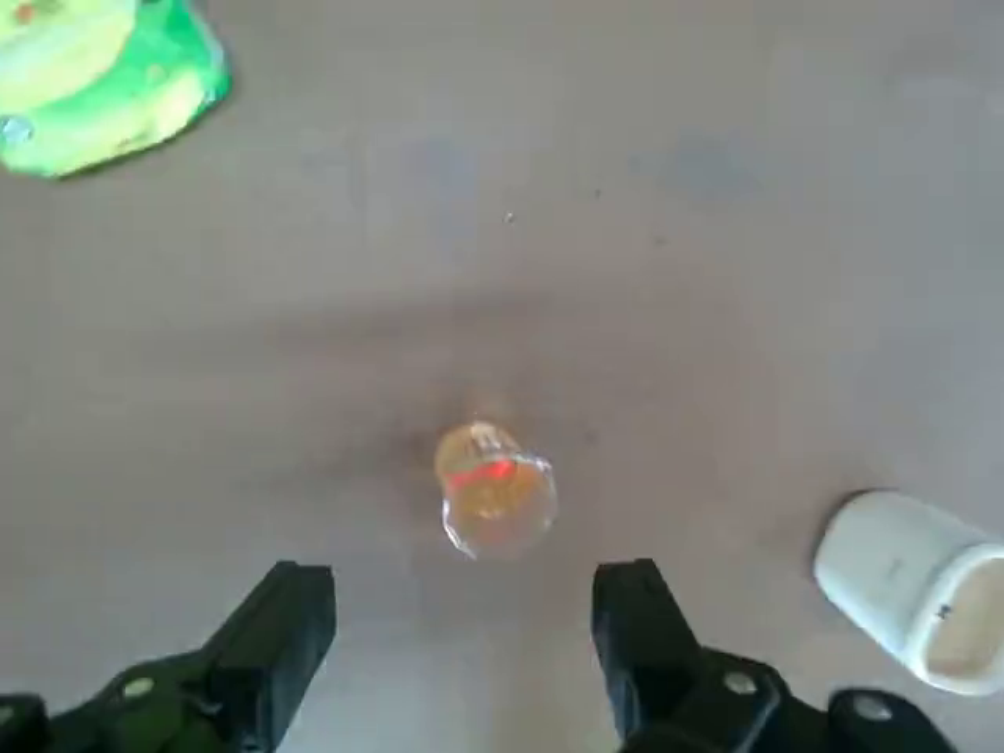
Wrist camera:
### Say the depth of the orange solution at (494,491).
Roughly 47.9 cm.

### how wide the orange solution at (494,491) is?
The orange solution at (494,491): about 7.8 cm.

